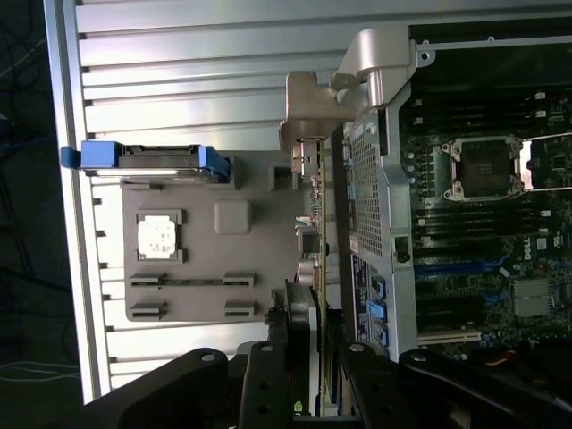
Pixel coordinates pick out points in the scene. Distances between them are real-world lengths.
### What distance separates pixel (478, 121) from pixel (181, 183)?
0.352 m

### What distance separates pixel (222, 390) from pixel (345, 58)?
0.288 m

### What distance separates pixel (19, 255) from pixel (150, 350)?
1.118 m

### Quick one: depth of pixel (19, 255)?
1.243 m

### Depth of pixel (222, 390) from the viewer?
0.098 m

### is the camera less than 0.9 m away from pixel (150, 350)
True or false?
true

